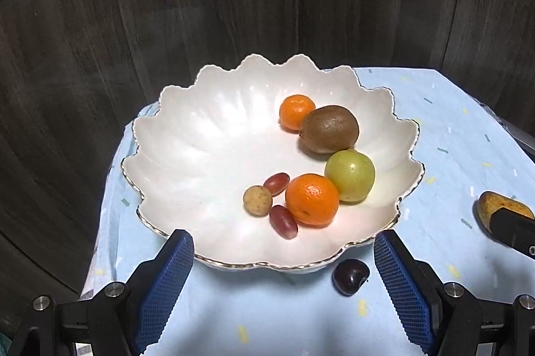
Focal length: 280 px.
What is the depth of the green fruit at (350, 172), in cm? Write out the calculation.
True size ≈ 4.9 cm
Endpoints: (338, 151), (365, 197)
Size in pixels = √((365 − 338)² + (197 − 151)²) = 53 px
Depth = focal length × true size / size in pixels = 280 × 4.9 / 53 = 25.9 cm
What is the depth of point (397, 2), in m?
0.477
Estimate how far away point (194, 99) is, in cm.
32.3
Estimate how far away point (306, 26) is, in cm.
67.9
